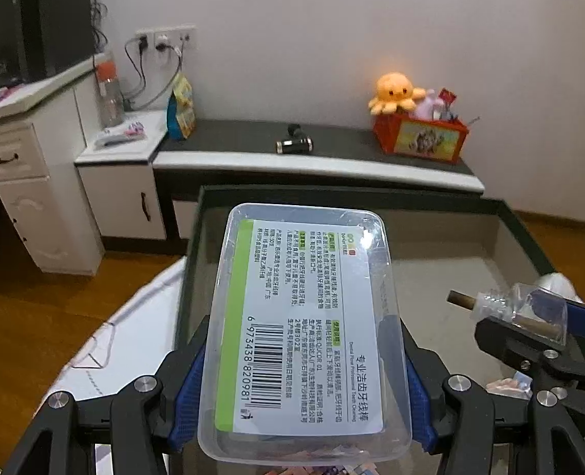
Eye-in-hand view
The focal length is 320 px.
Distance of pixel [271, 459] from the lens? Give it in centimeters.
6.7 centimeters
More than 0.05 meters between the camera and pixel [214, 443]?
Yes
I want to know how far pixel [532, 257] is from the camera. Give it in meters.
0.222 meters
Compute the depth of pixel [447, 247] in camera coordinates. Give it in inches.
10.9 inches
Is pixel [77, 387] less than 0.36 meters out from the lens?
Yes
